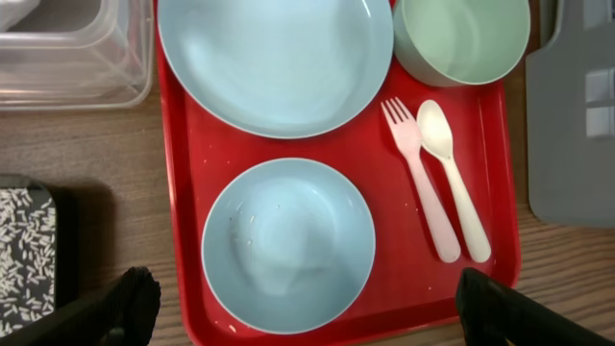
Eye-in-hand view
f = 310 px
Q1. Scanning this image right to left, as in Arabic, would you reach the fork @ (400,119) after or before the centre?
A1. Before

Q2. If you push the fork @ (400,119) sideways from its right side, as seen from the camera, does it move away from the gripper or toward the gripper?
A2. Toward the gripper

